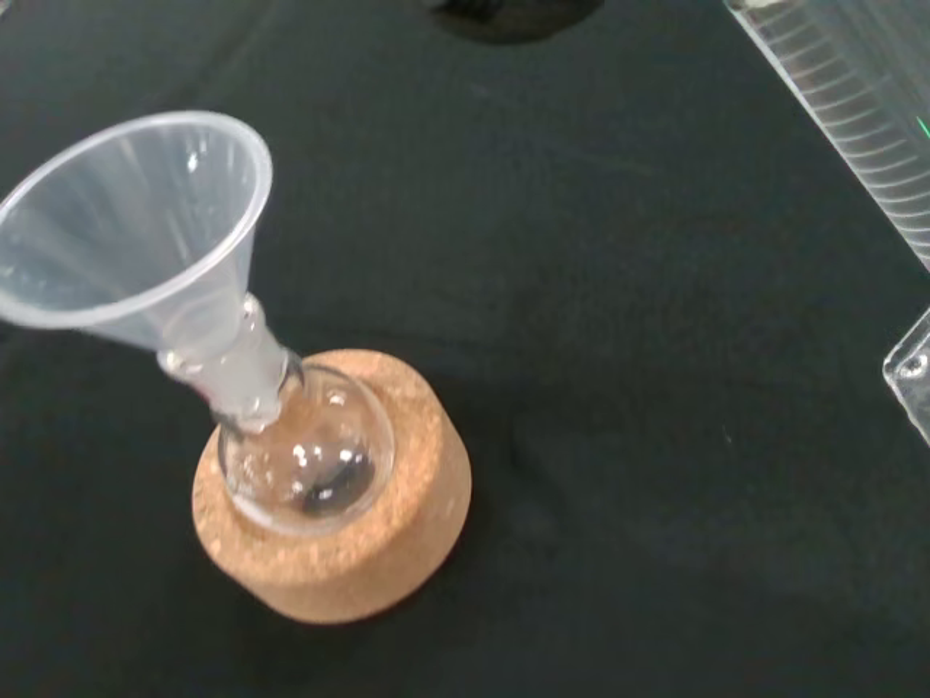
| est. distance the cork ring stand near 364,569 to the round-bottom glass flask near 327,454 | 0.033 meters. |
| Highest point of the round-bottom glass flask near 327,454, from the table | 0.063 meters. |
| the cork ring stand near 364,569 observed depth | 0.242 meters. |
